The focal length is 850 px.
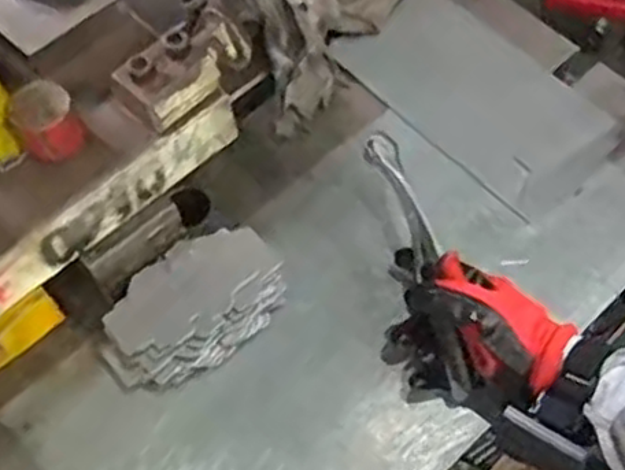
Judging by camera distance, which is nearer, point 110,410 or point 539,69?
point 110,410

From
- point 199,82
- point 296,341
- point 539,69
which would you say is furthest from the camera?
point 539,69

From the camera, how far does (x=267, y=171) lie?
0.731m

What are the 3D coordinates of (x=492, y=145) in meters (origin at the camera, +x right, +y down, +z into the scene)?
(0.156, -0.077, 0.721)

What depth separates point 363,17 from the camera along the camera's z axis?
31.49 inches

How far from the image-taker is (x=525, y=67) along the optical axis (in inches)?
30.62

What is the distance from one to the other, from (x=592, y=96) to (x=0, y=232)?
0.501 m

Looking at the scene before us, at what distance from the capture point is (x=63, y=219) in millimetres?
574

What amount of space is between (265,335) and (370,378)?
90 millimetres

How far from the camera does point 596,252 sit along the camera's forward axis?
2.220 ft

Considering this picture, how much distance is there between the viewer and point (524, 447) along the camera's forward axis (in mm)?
534

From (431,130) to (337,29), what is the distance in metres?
0.137

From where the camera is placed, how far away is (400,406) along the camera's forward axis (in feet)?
2.032

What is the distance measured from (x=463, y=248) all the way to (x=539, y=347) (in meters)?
0.149

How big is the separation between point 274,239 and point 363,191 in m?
0.090

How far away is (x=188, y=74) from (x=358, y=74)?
22.8 centimetres

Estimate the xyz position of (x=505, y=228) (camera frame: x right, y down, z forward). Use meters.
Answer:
(0.160, -0.006, 0.689)

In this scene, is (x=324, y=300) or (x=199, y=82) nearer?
(x=199, y=82)

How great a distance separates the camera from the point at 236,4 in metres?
0.816

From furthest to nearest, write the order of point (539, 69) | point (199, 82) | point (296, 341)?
1. point (539, 69)
2. point (296, 341)
3. point (199, 82)

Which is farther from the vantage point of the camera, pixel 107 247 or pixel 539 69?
pixel 539 69

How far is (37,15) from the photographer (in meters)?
0.622

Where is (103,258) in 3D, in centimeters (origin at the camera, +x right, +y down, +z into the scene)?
(-14.5, 1.7, 61.5)
